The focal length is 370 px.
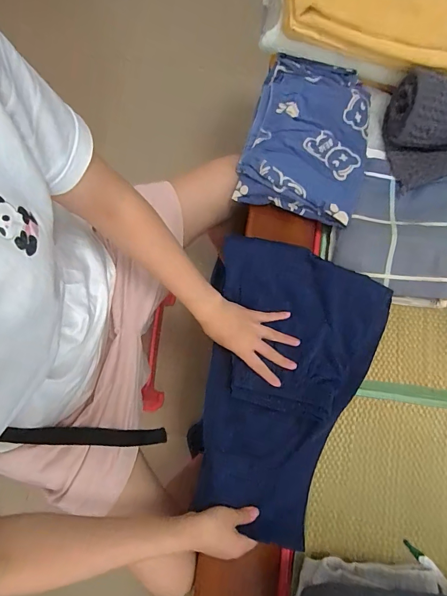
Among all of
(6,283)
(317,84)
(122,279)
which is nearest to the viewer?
(6,283)

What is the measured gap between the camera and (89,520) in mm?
417

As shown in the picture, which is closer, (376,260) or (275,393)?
(275,393)

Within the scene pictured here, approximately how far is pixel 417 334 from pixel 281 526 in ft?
1.240

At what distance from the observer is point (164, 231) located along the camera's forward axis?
0.453 m

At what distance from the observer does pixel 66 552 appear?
15.01 inches

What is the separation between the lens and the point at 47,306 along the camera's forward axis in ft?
1.043

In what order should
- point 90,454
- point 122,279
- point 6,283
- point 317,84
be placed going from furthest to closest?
point 317,84
point 122,279
point 90,454
point 6,283

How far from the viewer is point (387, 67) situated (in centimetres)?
62.6

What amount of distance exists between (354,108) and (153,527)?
72.1 centimetres

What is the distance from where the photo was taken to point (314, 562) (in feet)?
1.741

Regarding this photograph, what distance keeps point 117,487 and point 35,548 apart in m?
0.162

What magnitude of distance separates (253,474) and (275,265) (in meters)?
0.319

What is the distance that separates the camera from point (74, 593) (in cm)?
96.6

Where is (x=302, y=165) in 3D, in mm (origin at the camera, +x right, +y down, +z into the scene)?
(132, -222, 618)

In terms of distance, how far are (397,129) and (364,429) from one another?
49.6cm

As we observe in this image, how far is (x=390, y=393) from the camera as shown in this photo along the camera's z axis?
0.607m

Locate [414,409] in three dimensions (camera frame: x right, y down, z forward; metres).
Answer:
(0.311, 0.182, 0.601)

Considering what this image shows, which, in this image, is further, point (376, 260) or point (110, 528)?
point (376, 260)

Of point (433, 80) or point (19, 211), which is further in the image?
point (433, 80)

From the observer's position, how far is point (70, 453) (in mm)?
507

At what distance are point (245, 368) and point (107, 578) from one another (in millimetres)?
879

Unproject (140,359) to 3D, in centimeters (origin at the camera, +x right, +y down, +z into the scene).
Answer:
(-13.5, 10.1, 60.2)
